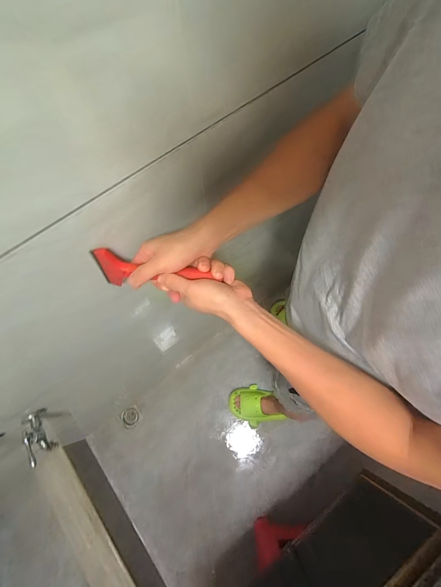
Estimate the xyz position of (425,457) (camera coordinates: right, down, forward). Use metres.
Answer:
(0.200, 0.161, 0.271)

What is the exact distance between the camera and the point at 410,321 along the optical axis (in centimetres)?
23.2

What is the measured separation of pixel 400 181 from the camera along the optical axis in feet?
0.772

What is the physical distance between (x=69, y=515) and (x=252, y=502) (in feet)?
2.363

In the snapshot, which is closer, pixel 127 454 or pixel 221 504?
pixel 221 504

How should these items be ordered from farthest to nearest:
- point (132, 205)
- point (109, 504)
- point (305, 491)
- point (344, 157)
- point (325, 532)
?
1. point (305, 491)
2. point (109, 504)
3. point (325, 532)
4. point (132, 205)
5. point (344, 157)

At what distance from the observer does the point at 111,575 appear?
0.974 m

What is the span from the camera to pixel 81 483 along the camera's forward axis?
113.8 centimetres

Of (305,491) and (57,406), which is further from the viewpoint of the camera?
(305,491)

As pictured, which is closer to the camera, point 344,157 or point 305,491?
point 344,157

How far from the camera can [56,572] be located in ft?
3.151

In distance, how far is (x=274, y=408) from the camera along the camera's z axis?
1215mm

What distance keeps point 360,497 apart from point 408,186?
118.3cm

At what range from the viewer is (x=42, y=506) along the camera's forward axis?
1.065 metres

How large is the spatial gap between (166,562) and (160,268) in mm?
1266

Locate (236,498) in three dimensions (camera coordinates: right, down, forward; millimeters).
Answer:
(66, 852, 1148)

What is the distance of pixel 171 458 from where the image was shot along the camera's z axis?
4.162ft

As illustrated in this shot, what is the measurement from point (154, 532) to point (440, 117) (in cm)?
150.0

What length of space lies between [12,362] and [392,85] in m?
0.825

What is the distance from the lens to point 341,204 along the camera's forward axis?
0.338 m

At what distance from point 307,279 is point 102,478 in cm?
130.9

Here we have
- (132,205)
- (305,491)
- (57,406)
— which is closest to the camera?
(132,205)

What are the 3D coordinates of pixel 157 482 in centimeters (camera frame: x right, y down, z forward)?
(-27.7, 83.5, 122.5)
